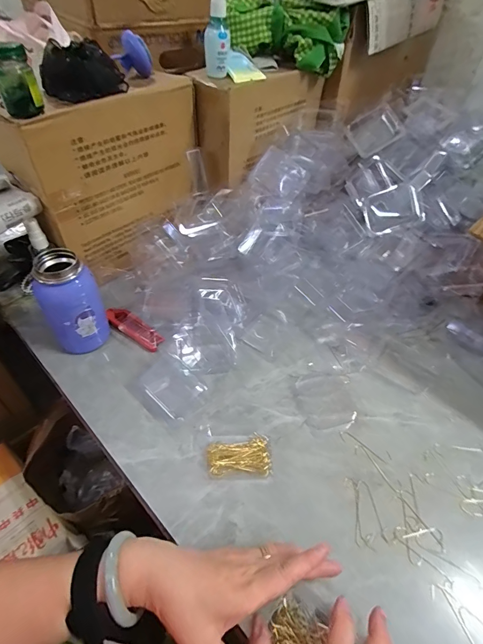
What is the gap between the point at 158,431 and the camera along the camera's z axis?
43.5cm

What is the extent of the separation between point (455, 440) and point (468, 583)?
0.15 m

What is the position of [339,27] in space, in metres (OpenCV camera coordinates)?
(0.167, -0.503, 0.591)

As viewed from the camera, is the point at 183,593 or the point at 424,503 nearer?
the point at 183,593

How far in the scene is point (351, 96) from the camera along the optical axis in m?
0.70

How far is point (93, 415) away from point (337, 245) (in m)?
0.50

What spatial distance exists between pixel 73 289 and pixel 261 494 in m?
0.33

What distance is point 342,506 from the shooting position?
38.7 cm

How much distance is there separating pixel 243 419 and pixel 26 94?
472 mm

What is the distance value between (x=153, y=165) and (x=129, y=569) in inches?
21.42

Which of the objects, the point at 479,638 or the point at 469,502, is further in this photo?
the point at 469,502

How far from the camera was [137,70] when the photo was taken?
0.55 meters

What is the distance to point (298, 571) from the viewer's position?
0.949 feet

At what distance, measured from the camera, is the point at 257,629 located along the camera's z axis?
28.7cm

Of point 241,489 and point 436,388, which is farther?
point 436,388

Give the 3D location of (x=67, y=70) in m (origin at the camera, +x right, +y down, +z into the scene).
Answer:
(-0.227, -0.328, 0.445)

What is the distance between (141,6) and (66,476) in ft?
3.18

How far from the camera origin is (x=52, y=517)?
0.59 m

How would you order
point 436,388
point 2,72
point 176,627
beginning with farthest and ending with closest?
point 436,388, point 2,72, point 176,627

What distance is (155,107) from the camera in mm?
517

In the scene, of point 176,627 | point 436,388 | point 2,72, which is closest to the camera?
point 176,627

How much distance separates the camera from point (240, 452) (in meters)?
0.41

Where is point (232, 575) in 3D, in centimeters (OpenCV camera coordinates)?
(-0.8, 20.9, 29.2)
